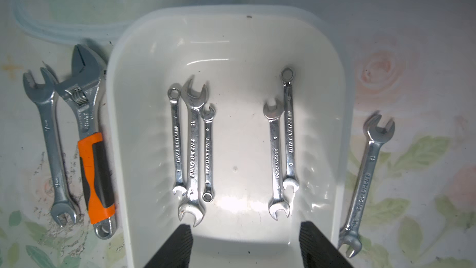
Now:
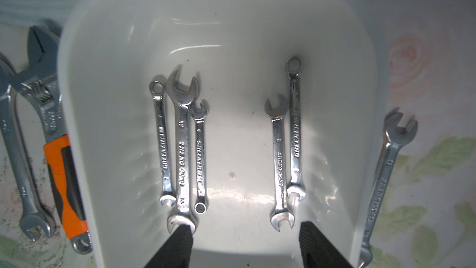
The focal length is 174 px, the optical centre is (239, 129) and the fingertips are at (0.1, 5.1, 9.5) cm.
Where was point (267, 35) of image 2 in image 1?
[265, 50]
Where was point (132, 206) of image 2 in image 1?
[149, 195]
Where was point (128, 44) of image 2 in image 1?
[155, 59]
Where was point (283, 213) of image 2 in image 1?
[280, 203]
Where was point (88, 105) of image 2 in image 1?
[125, 106]
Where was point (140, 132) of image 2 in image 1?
[158, 130]
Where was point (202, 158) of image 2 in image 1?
[210, 153]
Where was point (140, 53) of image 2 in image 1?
[162, 66]
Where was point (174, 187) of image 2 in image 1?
[185, 178]
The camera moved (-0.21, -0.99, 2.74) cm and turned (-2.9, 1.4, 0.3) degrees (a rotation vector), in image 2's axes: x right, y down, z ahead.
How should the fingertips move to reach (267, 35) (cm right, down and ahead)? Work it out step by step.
Match in image 1: (265, 50)
Lens distortion: small
With the camera's turn undone = (265, 50) rotated by (2.9, -1.4, -0.3) degrees = (261, 39)
Shift in x = 261 - 267 = -6 px, too small to triangulate
Estimated depth: about 14.0 cm
Right of the camera: about 2.3 cm
Down from the camera: about -7.0 cm
Offset = (right, down, depth) - fingertips = (2.3, -7.0, 14.0) - (0.1, 5.1, 9.5) = (2.2, -12.1, 4.5) cm
If I closed now, would that point be between the fingertips? no
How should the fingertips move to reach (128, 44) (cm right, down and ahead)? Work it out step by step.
Match in image 1: (155, 59)
Lens distortion: small
With the camera's turn undone = (155, 59) rotated by (2.9, -1.4, -0.3) degrees = (147, 48)
Shift in x = 147 - 128 = 19 px
Pixels from centre = 147 - 239 = -92 px
Depth = (focal length * move right - pixels from centre * move ahead) / shift = (174 * (-0.21) - (-92) * 2.74) / 19 = (-36.54 - (-252.08)) / 19 = 215.54 / 19 = 11.3 cm
Right of the camera: about -7.2 cm
Down from the camera: about -5.2 cm
Offset = (right, down, depth) - fingertips = (-7.2, -5.2, 11.3) - (0.1, 5.1, 9.5) = (-7.3, -10.3, 1.8) cm
If I closed now, would that point be between the fingertips? no
